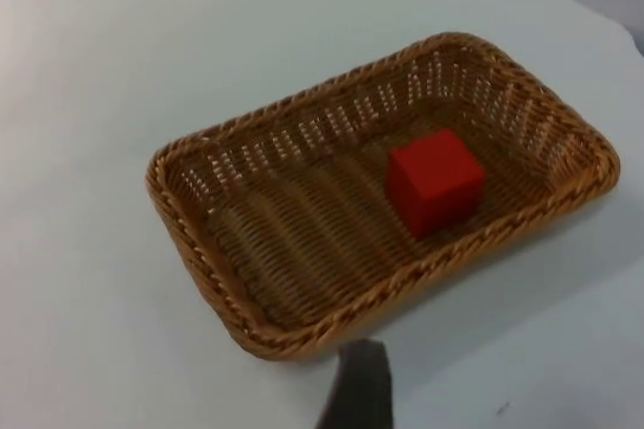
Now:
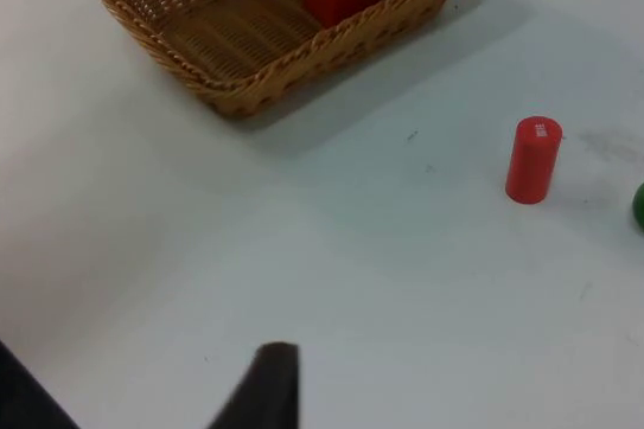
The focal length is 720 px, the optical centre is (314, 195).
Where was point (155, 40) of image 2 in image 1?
[199, 256]
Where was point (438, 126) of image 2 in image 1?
[537, 399]
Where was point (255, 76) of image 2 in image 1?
[314, 328]
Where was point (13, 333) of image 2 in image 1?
out of view
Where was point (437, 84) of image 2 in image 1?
[539, 330]
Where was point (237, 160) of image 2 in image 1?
[281, 415]
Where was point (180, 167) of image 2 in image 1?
[211, 416]
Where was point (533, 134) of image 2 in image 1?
out of view
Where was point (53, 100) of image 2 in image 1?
[79, 286]
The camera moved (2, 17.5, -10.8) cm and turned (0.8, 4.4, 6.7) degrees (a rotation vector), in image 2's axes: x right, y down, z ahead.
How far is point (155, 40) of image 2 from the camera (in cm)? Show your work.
Same point in image 1: (199, 256)
Lens distortion: small
Corrected for the turn = (199, 256) rotated by (-0.8, -4.4, -6.7) degrees = (150, 284)
Shift in y = 284 - 40 = 244 px
Pixels from centre = 284 - 195 = 89 px
Depth = (focal length · move down - pixels from centre · move ahead) / shift = (720 · 17.5 - 89 · (-10.8)) / 244 = (12600 - (-961.2)) / 244 = 13561.2 / 244 = 55.6 cm
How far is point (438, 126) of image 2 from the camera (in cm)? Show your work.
Same point in image 1: (537, 399)
Lens distortion: small
Corrected for the turn = (537, 399) rotated by (-0.8, -4.4, -6.7) degrees = (501, 382)
Shift in y = 382 - 126 = 256 px
Pixels from centre = 382 - 195 = 187 px
Depth = (focal length · move down - pixels from centre · move ahead) / shift = (720 · 17.5 - 187 · (-10.8)) / 256 = (12600 - (-2019.6)) / 256 = 14619.6 / 256 = 57.1 cm
